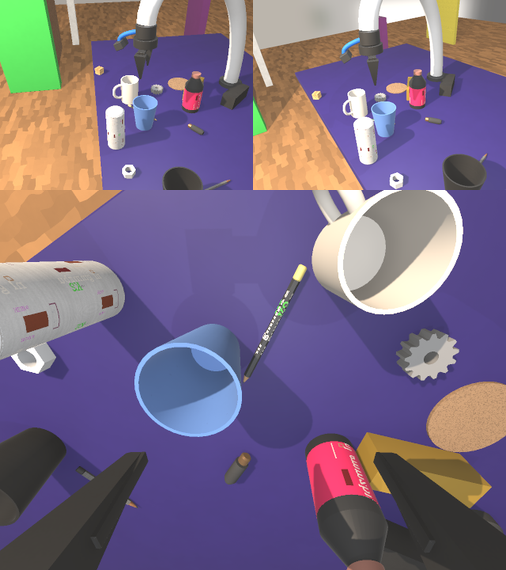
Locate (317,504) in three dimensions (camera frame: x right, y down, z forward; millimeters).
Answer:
(66, 127, 246)

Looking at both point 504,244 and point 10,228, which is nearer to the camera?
point 504,244

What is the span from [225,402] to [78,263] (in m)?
0.170

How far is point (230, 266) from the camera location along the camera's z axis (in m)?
0.226

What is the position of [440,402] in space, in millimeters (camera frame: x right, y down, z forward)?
(214, 26, 276)

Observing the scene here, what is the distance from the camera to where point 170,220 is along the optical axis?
0.212 m

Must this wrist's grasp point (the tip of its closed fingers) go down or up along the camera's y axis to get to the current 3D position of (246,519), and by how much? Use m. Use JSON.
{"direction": "down", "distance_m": 0.198}

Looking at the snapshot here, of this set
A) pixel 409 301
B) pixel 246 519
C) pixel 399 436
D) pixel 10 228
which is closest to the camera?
pixel 409 301

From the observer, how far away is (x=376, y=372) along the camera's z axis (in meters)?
0.266

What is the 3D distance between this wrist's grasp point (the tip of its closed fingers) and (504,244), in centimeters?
28.0

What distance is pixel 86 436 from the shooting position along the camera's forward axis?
0.334 meters

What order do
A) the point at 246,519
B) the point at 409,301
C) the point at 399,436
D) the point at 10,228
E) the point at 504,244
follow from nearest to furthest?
the point at 409,301
the point at 504,244
the point at 399,436
the point at 246,519
the point at 10,228

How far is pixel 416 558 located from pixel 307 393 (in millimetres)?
294

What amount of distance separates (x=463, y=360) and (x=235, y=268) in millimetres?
254

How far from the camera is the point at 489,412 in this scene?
0.277 meters

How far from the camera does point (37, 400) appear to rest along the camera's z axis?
0.311 m

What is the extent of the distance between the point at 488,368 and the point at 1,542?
84.4cm

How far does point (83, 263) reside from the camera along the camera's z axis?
207 millimetres

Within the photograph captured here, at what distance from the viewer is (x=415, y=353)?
235 millimetres

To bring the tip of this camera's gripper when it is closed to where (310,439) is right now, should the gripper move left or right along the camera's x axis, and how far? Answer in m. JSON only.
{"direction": "right", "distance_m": 0.072}

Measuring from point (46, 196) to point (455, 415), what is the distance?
1.222 m

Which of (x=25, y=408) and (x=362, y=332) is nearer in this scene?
(x=362, y=332)

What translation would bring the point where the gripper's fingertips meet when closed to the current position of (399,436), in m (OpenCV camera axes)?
(0.182, 0.041, 0.208)

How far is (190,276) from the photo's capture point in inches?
9.14

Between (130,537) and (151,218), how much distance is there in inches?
19.79

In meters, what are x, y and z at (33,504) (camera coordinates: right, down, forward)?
(-0.374, 0.212, 0.412)
